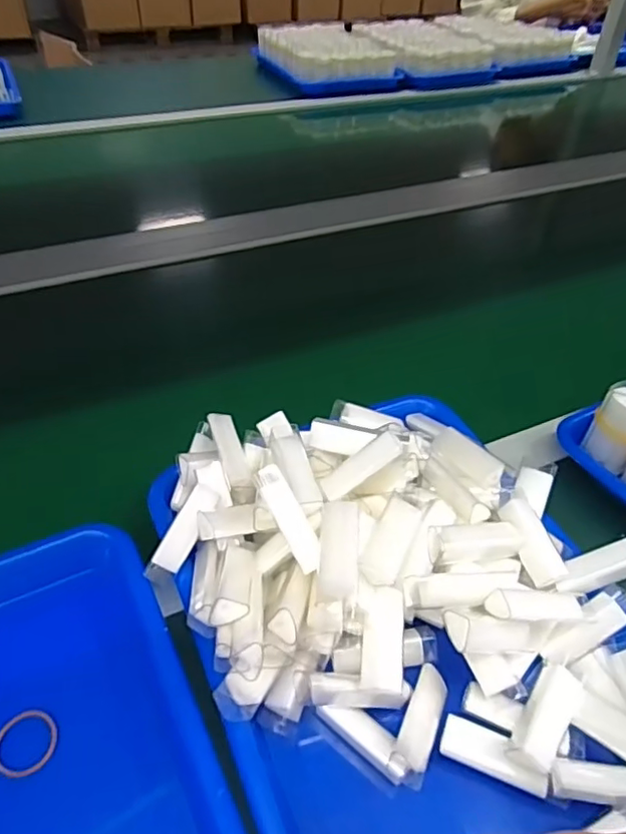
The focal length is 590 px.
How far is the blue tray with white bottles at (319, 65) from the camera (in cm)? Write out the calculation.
Opposite edges: (257, 63), (397, 57)
Real span ≈ 30.4 cm
Apparent span = √((397 - 257)² + (63 - 57)²) = 140 px
Distance = focal length · real span / apparent span = 590 · 30.4 / 140 = 128.1 cm
